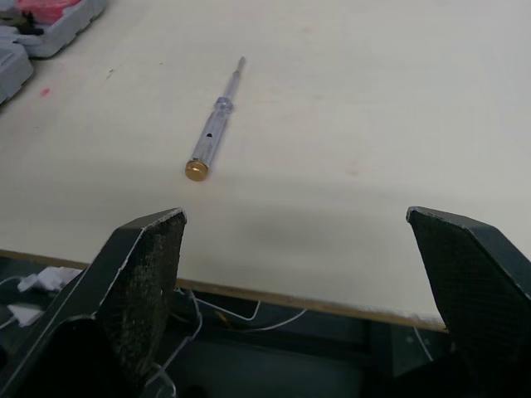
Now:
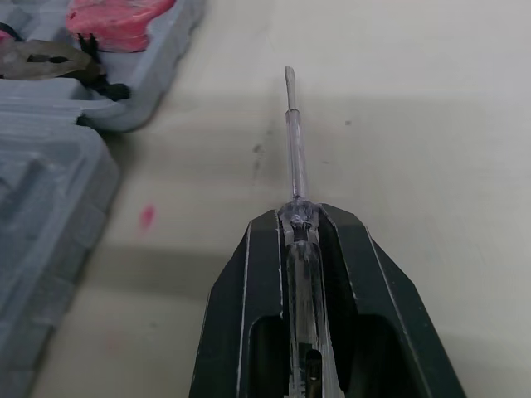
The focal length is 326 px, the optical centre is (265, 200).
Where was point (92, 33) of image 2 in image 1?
[30, 11]
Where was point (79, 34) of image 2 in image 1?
[22, 10]
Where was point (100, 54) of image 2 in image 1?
[34, 23]
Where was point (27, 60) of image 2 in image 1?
out of view
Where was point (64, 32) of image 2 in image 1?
[14, 9]
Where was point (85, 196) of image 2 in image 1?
[10, 68]
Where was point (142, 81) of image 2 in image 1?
[52, 30]
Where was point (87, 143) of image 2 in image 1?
[16, 49]
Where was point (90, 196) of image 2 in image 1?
[14, 71]
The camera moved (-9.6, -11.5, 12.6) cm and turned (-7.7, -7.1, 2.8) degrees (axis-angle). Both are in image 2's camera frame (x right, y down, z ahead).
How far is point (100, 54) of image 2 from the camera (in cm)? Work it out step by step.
Same point in image 1: (34, 23)
Lens distortion: small
With the camera's turn undone = (34, 23) rotated by (7.7, 7.1, -2.8) degrees = (65, -10)
Parallax in y = -10 − 54 = -64 px
Pixels from centre = -10 − 200 = -210 px
Depth = (focal length × move down − pixels from centre × move ahead) / parallax = (326 × (-11.5) − (-210) × 12.6) / (-64) = (-3749 − (-2646)) / (-64) = -1103 / (-64) = 17.2 cm
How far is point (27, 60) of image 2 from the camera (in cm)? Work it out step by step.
Same point in image 1: out of view, so can't triangulate
Depth ≈ 14.9 cm
